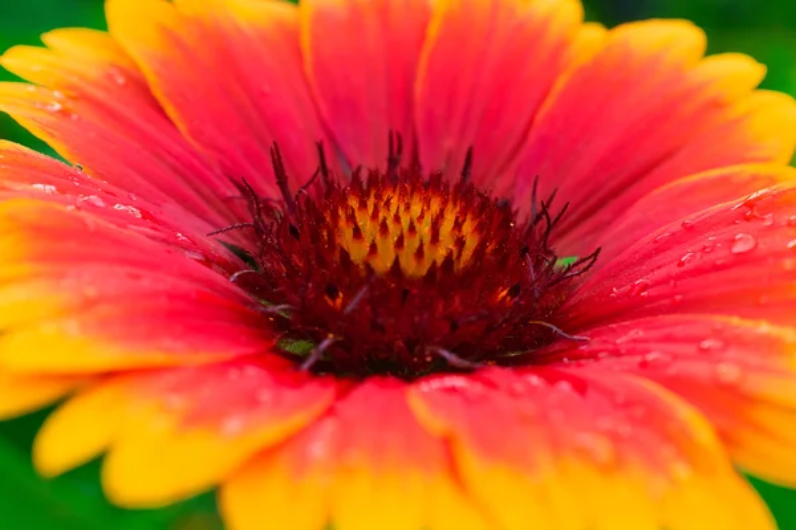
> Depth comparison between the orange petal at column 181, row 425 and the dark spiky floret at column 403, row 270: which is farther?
dark spiky floret
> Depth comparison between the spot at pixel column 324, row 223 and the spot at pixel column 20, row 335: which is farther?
spot at pixel column 324, row 223
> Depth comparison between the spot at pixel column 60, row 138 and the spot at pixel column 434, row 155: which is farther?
spot at pixel column 434, row 155
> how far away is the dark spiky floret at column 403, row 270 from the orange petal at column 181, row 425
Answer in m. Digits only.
0.037
